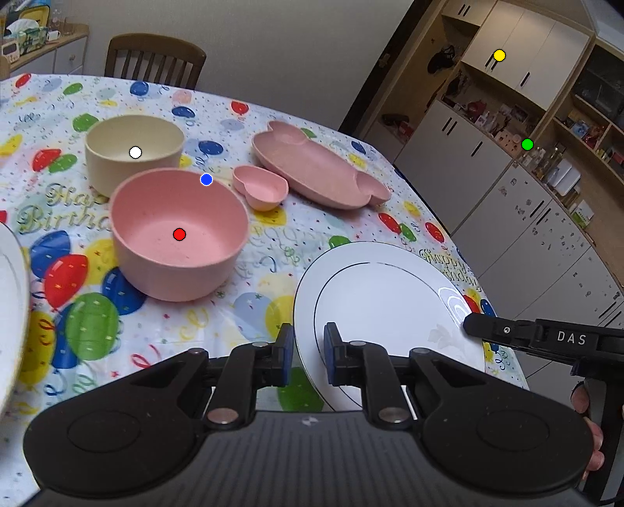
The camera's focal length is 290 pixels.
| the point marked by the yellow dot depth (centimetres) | 152 |
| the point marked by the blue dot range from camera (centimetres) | 24 |
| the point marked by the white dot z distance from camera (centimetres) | 29 |
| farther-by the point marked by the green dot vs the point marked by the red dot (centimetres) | 128 |
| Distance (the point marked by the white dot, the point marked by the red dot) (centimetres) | 14 |
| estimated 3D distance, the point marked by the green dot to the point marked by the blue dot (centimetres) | 223 |
